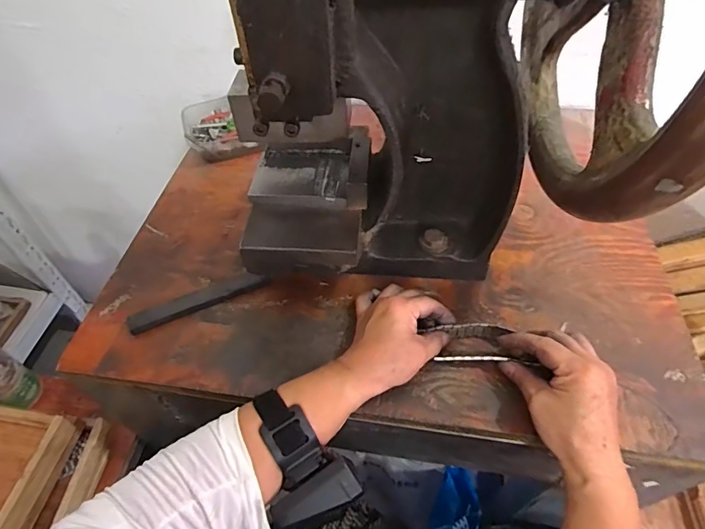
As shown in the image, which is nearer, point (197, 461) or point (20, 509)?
point (197, 461)

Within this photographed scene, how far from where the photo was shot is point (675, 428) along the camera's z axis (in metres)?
0.367

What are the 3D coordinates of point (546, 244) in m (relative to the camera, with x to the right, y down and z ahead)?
(0.214, -0.022, 0.497)

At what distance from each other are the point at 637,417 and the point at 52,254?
3.955ft

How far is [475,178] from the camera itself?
42.7 centimetres

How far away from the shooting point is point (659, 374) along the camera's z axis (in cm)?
39.6

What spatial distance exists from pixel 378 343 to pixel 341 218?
5.10 inches

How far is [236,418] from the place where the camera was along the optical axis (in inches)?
13.25

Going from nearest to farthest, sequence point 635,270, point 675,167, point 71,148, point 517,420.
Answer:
point 675,167
point 517,420
point 635,270
point 71,148

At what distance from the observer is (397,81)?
13.30 inches

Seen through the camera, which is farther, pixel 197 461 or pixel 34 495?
pixel 34 495

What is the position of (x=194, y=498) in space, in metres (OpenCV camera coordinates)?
(-0.111, 0.164, 0.298)

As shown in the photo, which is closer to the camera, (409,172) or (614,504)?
(614,504)

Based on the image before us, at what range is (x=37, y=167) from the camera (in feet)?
3.013

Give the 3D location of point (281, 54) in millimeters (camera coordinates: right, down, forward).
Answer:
(-47, -137, 282)

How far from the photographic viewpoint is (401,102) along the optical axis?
1.148ft

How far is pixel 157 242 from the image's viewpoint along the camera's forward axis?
515mm

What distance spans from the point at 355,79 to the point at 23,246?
3.365ft

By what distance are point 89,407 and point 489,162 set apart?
62.5 cm

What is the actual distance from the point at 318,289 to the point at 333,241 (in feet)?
0.276

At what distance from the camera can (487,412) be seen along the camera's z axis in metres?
0.377

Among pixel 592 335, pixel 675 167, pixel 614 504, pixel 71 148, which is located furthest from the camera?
pixel 71 148

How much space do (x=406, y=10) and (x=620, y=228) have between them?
1.136ft
